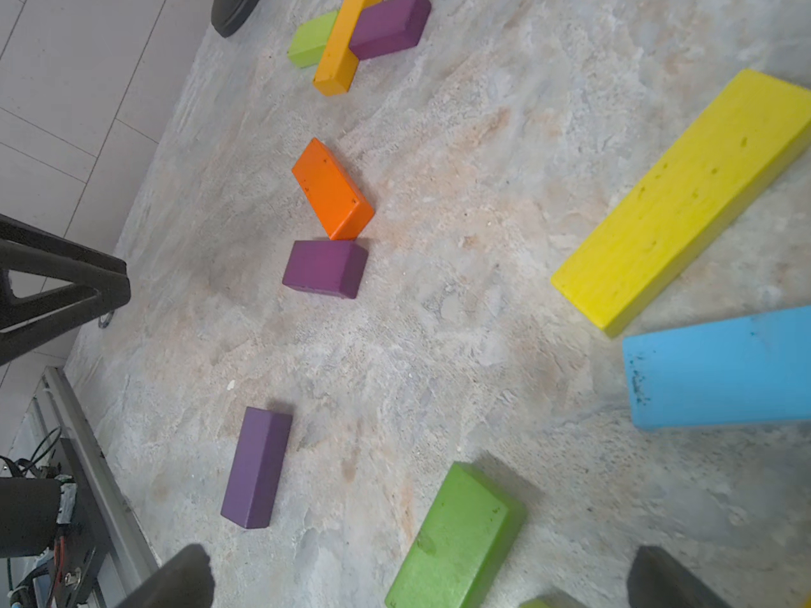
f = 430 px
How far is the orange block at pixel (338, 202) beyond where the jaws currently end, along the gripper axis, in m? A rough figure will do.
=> 0.21
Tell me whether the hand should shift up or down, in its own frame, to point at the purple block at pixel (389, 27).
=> up
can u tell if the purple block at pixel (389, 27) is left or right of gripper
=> left
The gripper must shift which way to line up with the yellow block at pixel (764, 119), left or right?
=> right
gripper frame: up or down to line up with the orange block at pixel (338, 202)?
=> up
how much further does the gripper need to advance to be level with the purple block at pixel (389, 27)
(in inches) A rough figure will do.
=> 11
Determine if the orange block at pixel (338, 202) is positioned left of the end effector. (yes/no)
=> yes
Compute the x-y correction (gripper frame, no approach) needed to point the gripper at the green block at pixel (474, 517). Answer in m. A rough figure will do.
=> right by 0.02, then down by 0.05
